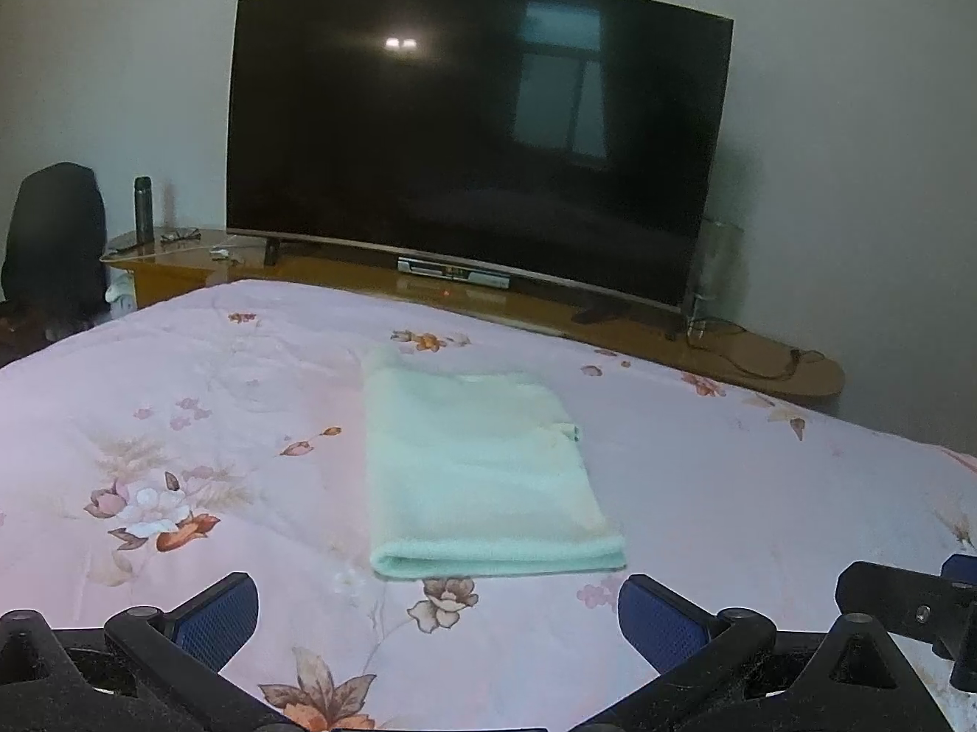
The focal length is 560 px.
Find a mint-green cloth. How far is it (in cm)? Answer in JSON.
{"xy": [478, 468], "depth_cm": 42.3}
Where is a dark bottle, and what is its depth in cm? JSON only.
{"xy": [144, 206], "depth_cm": 148.5}
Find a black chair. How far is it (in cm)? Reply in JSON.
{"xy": [54, 239], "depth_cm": 168.7}
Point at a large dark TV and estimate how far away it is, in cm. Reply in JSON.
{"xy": [478, 158], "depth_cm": 107.7}
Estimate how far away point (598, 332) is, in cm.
107.4
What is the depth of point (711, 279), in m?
1.159
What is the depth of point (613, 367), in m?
0.701
